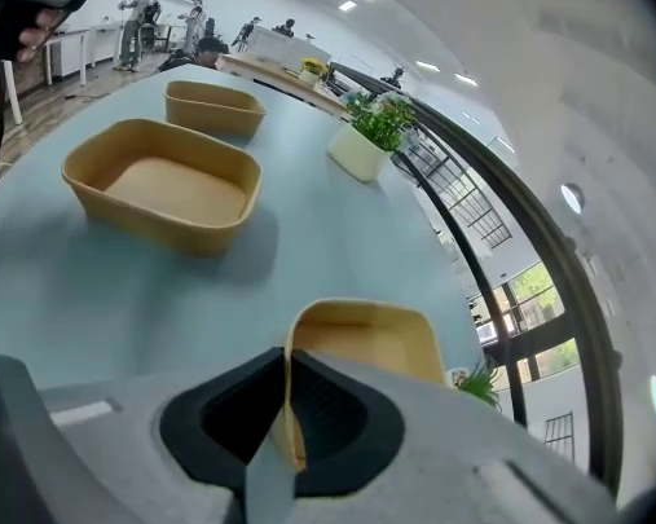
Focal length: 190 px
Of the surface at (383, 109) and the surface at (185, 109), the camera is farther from the surface at (383, 109).
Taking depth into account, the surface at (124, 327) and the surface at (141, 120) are eight inches apart.
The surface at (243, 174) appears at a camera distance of eight inches.
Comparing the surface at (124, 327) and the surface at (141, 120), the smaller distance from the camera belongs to the surface at (124, 327).
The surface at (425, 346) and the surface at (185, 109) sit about sixteen inches from each other.
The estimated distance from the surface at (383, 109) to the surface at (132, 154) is seventeen inches.
